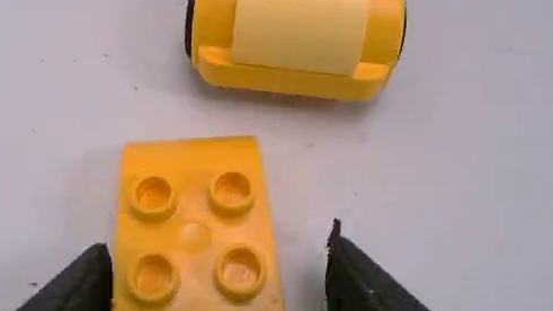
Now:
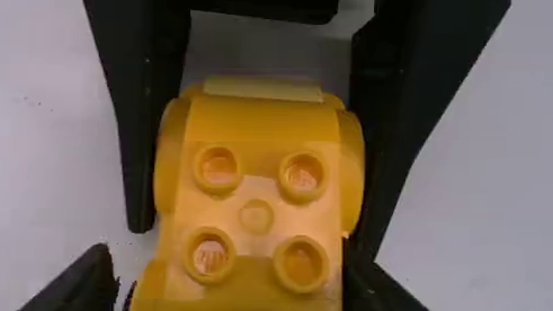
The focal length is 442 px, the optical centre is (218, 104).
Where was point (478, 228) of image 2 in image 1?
[502, 23]
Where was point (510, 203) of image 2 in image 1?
[529, 11]
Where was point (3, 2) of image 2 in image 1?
out of view
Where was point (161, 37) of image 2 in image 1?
moved
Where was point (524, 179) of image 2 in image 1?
out of view
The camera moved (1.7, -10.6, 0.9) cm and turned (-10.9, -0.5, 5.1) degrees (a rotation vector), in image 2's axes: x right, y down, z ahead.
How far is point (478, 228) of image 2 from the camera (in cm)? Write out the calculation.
Same point in image 1: (502, 23)
Lens distortion: small
Without the rotation = (502, 23) rotated by (10.9, 0.5, -5.1) degrees = (512, -96)
Shift in y = -96 - 228 = -324 px
Pixels from centre = -96 - 104 = -200 px
Depth = (focal length × move down - pixels from centre × move ahead) / shift = (442 × (-10.6) - (-200) × 0.9) / (-324) = (-4685.2 - (-180)) / (-324) = -4505.2 / (-324) = 13.9 cm
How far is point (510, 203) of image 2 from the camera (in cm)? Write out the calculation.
Same point in image 1: (529, 11)
Lens distortion: small
Without the rotation = (529, 11) rotated by (10.9, 0.5, -5.1) degrees = (542, -113)
Shift in y = -113 - 203 = -316 px
Pixels from centre = -113 - 104 = -217 px
Depth = (focal length × move down - pixels from centre × move ahead) / shift = (442 × (-10.6) - (-217) × 0.9) / (-316) = (-4685.2 - (-195.3)) / (-316) = -4489.9 / (-316) = 14.2 cm
